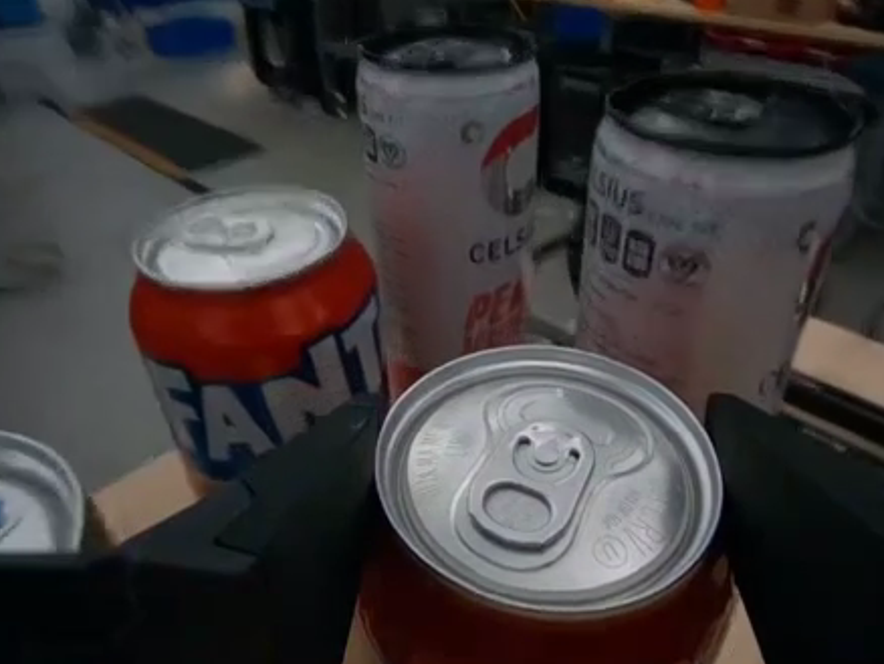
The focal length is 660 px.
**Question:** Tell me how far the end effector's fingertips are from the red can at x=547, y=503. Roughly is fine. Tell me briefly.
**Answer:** approx 19 mm

